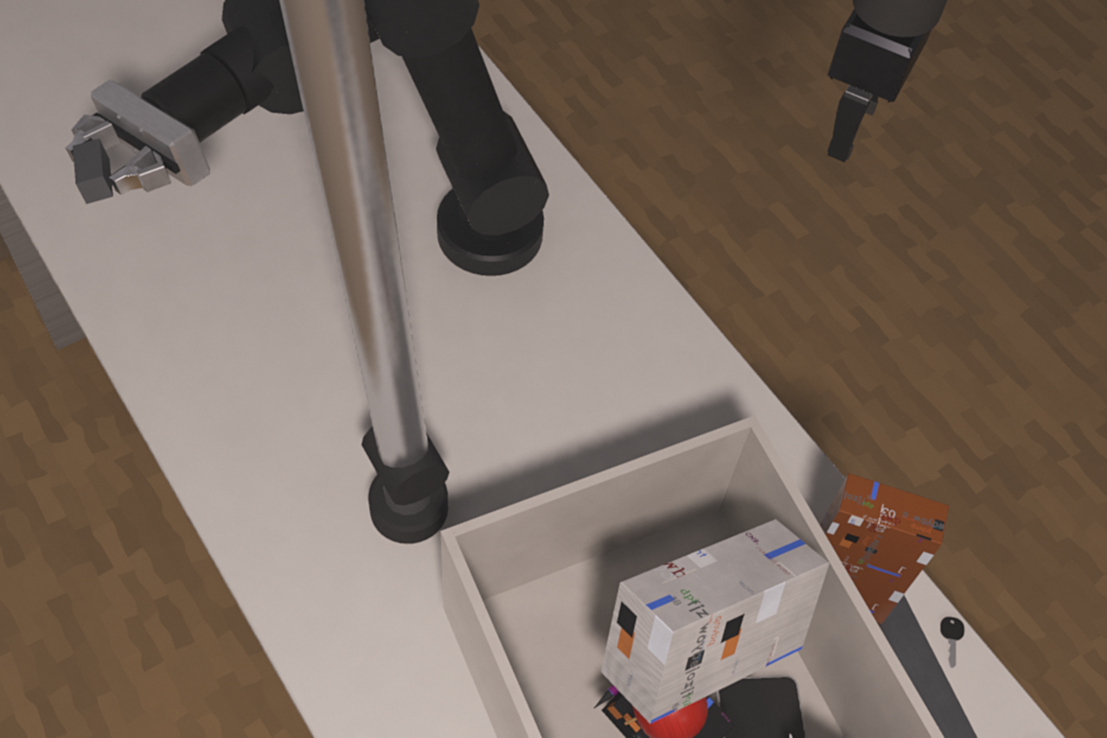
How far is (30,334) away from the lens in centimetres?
219.9

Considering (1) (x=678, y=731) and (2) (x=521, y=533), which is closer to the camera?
(1) (x=678, y=731)

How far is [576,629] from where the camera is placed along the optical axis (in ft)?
4.04

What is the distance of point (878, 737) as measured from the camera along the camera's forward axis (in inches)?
44.21

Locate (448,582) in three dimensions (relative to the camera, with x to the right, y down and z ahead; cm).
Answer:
(-9.2, 18.6, 114.8)

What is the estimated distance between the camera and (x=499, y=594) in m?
1.25

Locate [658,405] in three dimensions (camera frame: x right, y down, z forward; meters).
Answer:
(0.110, 0.038, 1.369)

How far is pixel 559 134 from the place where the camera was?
2.50m

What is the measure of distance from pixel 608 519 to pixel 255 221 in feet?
1.81

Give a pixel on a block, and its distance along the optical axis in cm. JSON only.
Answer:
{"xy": [92, 171], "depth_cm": 114.0}

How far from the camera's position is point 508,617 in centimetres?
123.4

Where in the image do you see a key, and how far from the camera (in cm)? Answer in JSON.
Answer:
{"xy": [952, 635], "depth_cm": 125.1}

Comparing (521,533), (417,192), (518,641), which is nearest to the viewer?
(521,533)

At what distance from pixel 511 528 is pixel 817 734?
344 mm

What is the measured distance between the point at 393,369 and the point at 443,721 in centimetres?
35.7

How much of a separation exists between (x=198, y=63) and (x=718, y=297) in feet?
4.26

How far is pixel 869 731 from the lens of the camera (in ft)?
3.73

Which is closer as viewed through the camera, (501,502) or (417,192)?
(501,502)

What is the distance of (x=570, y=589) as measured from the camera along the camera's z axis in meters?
1.25
